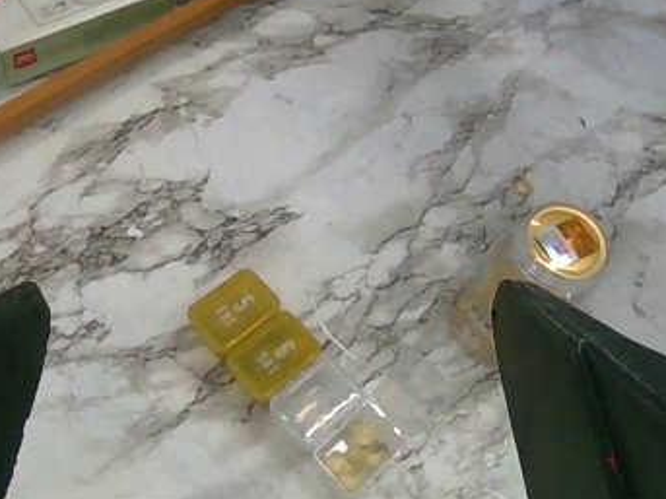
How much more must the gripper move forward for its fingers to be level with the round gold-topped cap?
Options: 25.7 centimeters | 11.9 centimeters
11.9 centimeters
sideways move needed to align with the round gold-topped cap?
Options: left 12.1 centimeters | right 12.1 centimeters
right 12.1 centimeters
